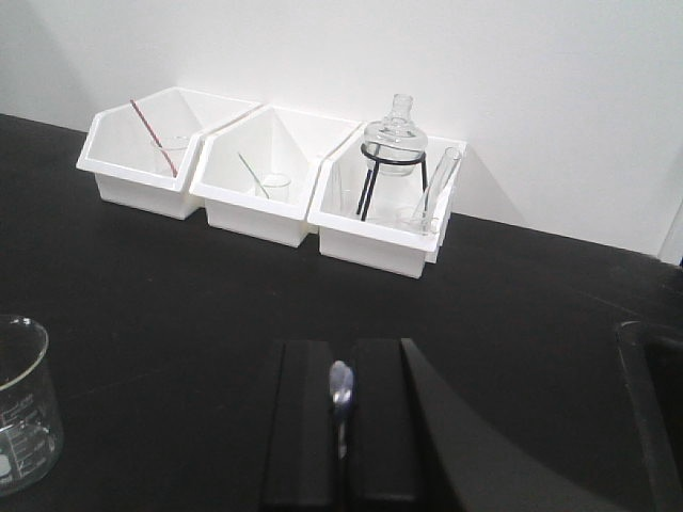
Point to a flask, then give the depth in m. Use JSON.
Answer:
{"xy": [395, 138], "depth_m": 0.614}

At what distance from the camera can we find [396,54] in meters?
0.720

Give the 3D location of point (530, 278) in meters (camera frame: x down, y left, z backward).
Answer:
(0.049, -0.233, -0.651)

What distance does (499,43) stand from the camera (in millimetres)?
676

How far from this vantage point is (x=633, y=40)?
0.631m

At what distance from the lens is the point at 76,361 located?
1.518 ft

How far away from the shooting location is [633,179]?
70.1 cm

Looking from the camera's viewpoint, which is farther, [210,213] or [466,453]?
[210,213]

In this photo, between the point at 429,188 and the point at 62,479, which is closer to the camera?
the point at 62,479

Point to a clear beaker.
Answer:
[20, 411]

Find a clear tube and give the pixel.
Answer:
(441, 180)

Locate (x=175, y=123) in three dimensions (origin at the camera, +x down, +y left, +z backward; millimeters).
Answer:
(-178, 253, -809)

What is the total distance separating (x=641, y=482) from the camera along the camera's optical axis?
408 mm

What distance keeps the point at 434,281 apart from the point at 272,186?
0.243 metres

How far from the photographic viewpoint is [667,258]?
0.722 meters

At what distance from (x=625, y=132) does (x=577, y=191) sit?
0.095 metres

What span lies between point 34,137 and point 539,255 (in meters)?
0.826

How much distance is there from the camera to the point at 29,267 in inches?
22.69

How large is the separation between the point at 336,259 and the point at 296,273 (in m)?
0.059

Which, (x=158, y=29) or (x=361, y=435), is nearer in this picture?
(x=361, y=435)
